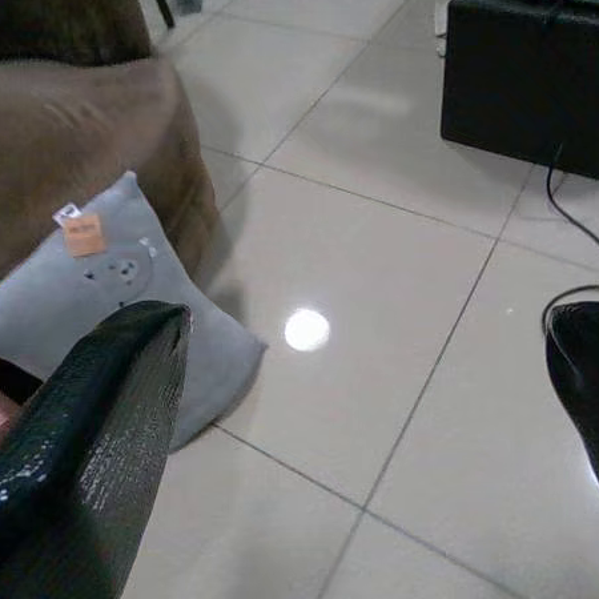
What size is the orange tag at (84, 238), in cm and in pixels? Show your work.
Real size ≈ 4.7 cm
Edge pixels: (80, 217), (88, 255)
Apparent size = √((88 - 80)² + (255 - 217)²) = 39 px
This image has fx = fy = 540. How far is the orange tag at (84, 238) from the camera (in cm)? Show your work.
Depth = focal length × real size / apparent size = 540 × 4.7 / 39 = 65.1 cm
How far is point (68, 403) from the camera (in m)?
0.064
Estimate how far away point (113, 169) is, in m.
0.767
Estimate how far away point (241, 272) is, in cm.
107.5
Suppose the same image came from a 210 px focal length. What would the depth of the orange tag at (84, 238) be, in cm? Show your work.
Depth = focal length × real size / apparent size = 210 × 4.7 / 39 = 25.3 cm
